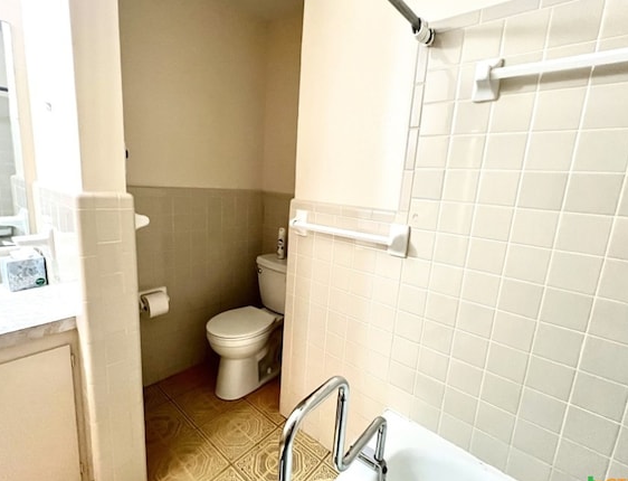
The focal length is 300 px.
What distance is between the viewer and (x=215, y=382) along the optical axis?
6.33 feet

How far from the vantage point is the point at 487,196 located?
0.88m

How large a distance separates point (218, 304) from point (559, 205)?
1952 millimetres

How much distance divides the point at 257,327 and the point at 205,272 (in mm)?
544

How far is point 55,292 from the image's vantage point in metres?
1.24

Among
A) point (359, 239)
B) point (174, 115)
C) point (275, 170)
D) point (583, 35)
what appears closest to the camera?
point (583, 35)

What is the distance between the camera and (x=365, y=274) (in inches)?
47.2

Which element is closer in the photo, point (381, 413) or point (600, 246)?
point (600, 246)

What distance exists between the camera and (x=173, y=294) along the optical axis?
6.15 feet

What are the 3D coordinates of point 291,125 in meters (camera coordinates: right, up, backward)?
(-0.15, 0.79, -2.05)

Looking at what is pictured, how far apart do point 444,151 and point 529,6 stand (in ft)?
1.37

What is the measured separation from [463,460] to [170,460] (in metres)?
1.24

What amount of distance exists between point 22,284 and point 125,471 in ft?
2.75

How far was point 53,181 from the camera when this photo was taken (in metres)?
1.21

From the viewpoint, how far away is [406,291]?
1.09 meters

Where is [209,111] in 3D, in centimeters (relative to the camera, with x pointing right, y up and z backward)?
(-63, 79, -186)

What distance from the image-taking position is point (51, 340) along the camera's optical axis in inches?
40.7

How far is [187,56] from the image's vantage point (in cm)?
172

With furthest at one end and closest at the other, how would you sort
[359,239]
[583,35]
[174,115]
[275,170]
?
[275,170], [174,115], [359,239], [583,35]

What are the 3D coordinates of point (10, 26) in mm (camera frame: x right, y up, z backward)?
(-1218, 864, -1260)

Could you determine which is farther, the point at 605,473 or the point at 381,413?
the point at 381,413

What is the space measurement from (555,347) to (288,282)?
106 cm

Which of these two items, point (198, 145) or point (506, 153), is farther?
point (198, 145)
